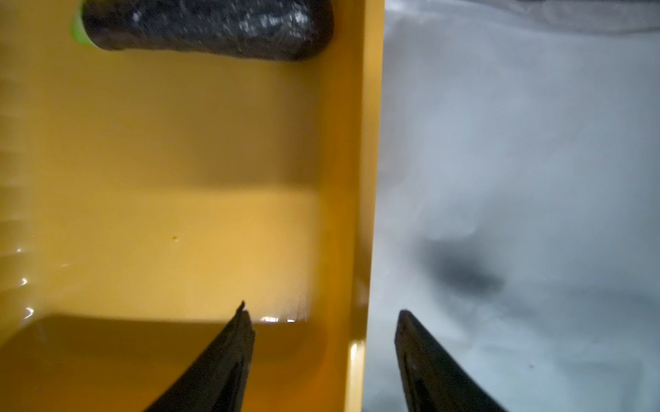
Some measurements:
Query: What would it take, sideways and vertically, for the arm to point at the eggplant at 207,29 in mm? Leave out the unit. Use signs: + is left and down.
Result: [+61, -106]
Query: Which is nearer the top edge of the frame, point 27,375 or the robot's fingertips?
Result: the robot's fingertips
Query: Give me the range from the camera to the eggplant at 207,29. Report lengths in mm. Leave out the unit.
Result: 119
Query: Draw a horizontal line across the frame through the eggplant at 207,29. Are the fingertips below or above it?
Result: below
